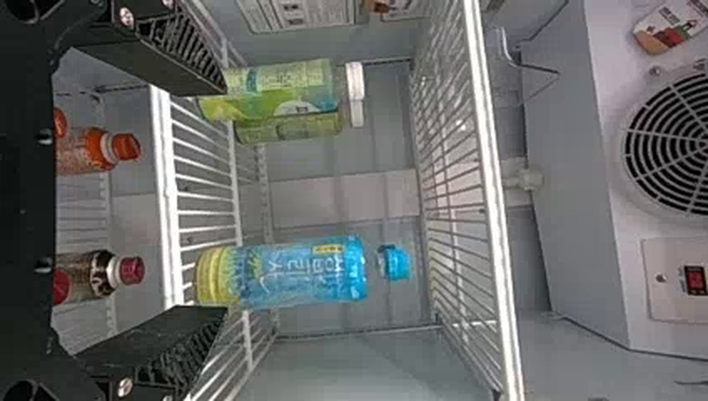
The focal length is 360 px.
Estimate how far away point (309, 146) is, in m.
0.669
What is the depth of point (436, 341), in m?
0.549
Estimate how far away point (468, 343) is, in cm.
46.2
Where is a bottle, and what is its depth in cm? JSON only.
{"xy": [92, 273], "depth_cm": 46.2}
